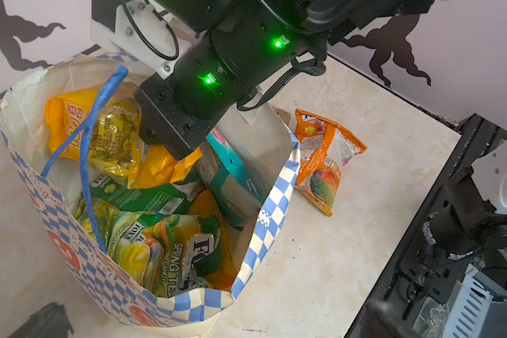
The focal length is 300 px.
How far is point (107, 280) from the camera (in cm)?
26.2
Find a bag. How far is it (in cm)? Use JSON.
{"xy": [185, 312], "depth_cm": 21.2}
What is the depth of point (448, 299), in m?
0.431
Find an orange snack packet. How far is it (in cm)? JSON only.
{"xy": [330, 144], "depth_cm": 48.8}
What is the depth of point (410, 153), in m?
0.581
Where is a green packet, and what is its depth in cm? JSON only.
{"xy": [167, 199], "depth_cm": 45.1}
